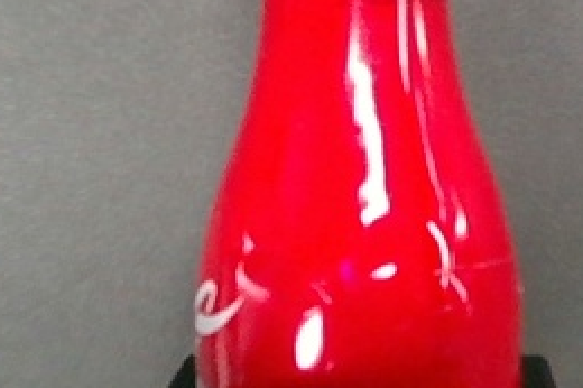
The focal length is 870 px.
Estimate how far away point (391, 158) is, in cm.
11.6
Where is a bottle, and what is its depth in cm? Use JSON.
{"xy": [357, 297], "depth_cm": 11.2}
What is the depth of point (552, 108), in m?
0.174
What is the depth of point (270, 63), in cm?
12.2
